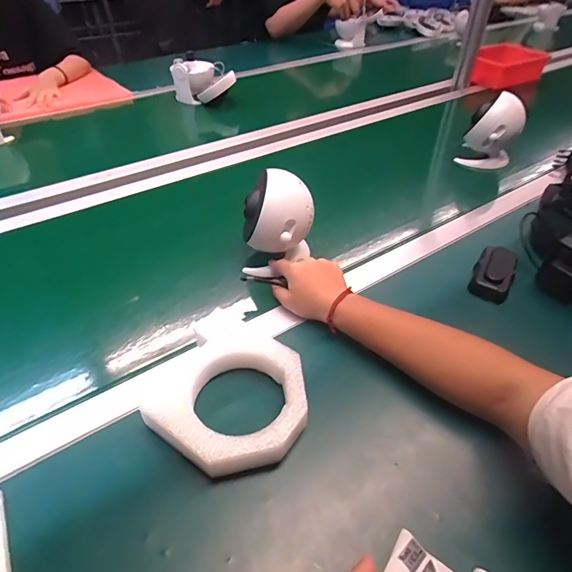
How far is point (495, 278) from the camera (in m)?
0.582
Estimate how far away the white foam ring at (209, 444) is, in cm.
42.2
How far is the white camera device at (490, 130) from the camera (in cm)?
87.5
